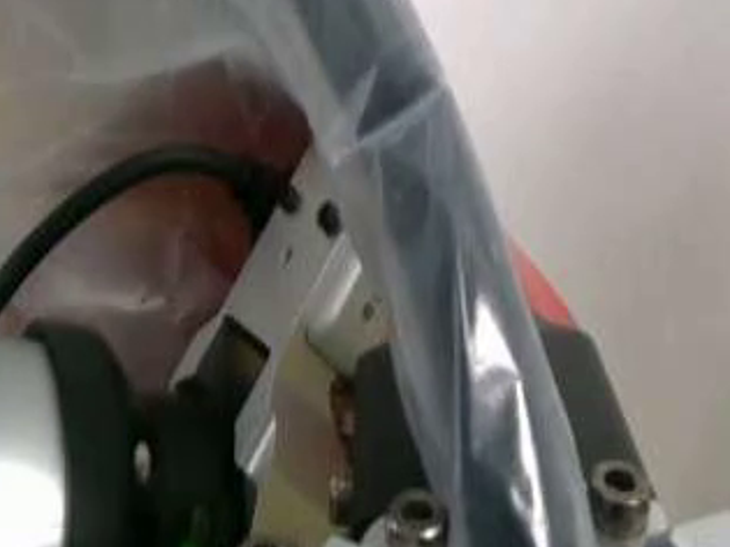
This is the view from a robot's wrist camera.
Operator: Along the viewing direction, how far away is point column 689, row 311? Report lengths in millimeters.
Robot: 470mm.
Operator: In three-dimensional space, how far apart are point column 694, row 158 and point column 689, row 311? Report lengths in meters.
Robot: 0.072m.
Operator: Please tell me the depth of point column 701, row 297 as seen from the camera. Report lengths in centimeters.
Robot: 46.5cm.
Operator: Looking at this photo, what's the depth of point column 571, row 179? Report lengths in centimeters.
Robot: 52.2cm.
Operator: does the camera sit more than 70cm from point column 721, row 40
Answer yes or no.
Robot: No.
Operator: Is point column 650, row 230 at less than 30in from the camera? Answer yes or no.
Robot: Yes.
